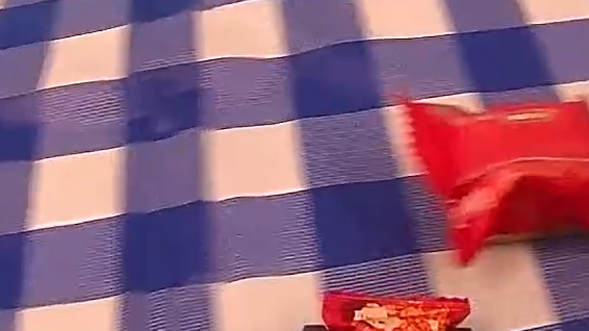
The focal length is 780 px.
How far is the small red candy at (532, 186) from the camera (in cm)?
20.5
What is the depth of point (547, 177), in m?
0.187
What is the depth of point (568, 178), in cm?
18.9
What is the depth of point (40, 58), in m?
0.255
